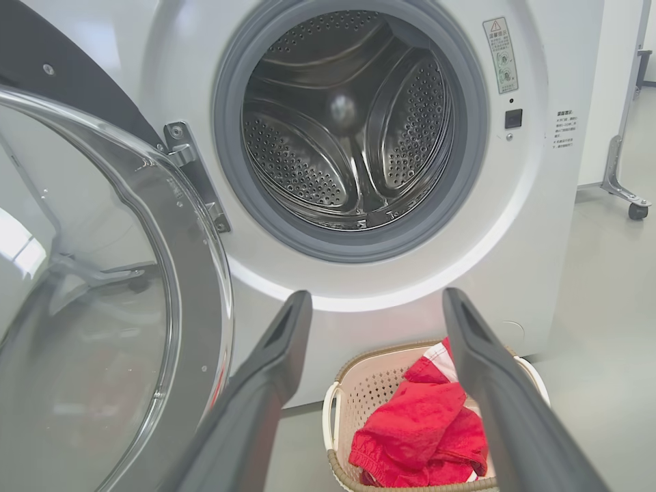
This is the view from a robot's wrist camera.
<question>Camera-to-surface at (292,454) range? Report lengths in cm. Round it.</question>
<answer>55cm</answer>
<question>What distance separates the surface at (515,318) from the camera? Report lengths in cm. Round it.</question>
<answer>51cm</answer>
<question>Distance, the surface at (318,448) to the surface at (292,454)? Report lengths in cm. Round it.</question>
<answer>4cm</answer>
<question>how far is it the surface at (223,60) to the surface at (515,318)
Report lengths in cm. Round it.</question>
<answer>54cm</answer>
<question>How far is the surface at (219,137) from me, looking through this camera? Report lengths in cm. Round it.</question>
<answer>39cm</answer>
